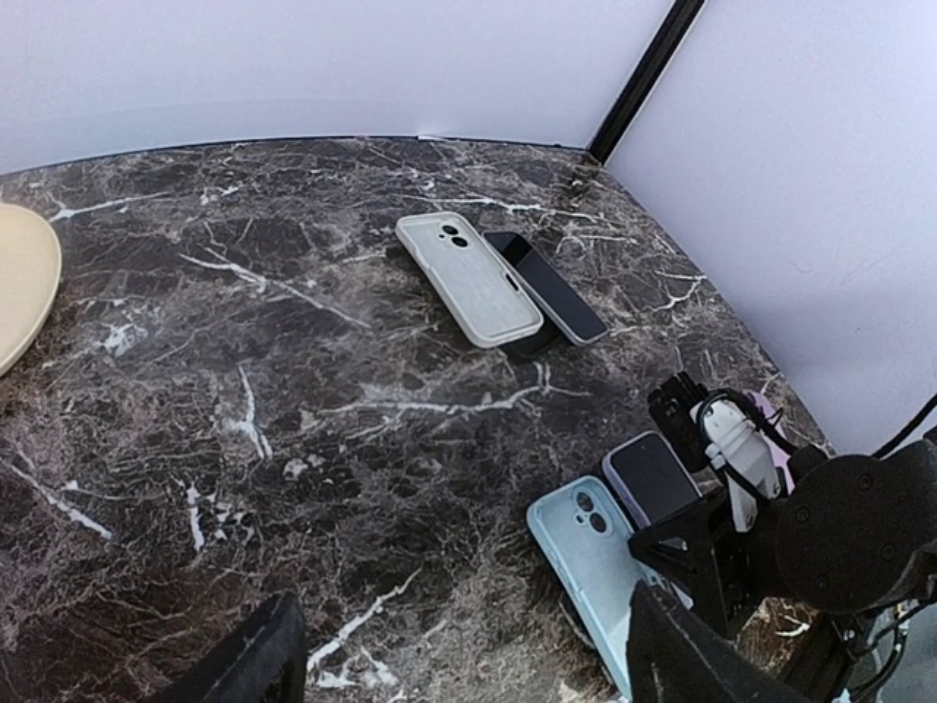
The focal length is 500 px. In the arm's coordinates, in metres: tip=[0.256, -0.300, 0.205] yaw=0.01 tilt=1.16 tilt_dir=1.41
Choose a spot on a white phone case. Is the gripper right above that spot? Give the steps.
White phone case: pixel (470, 277)
Going straight down, the gripper lands at: (337, 673)
Gap right in the picture ≈ 0.071 m
Gap up in the picture ≈ 0.312 m
Picture right, in the arm's axes = (cos(yaw), sin(yaw)) = (cos(0.01), sin(0.01)) = (1.000, 0.010)
Picture up, in the arm's axes = (-sin(yaw), cos(yaw)) = (-0.010, 1.000)
Move = gap right × picture right + gap up × picture up = 0.071 × (1.000, 0.010) + 0.312 × (-0.010, 1.000) = (0.068, 0.313) m
New position = tip + move = (0.256, -0.300) + (0.068, 0.313) = (0.324, 0.013) m
Length of the move = √(0.068² + 0.313²) = 0.320 m
Lined up (within 0.02 m)? 0.320 ≥ 0.02, so no
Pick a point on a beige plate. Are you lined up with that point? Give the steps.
Beige plate: pixel (31, 252)
Going straight down, the gripper lands at: (337, 673)
Gap right in the picture ≈ -0.291 m
Gap up in the picture ≈ 0.228 m
Picture right, in the arm's axes = (cos(yaw), sin(yaw)) = (cos(0.01), sin(0.01)) = (1.000, 0.010)
Picture up, in the arm's axes = (-sin(yaw), cos(yaw)) = (-0.010, 1.000)
Move = gap right × picture right + gap up × picture up = -0.291 × (1.000, 0.010) + 0.228 × (-0.010, 1.000) = (-0.293, 0.225) m
New position = tip + move = (0.256, -0.300) + (-0.293, 0.225) = (-0.037, -0.075) m
Length of the move = √((-0.293)² + 0.225²) = 0.369 m
Lined up (within 0.02 m)? 0.369 ≥ 0.02, so no
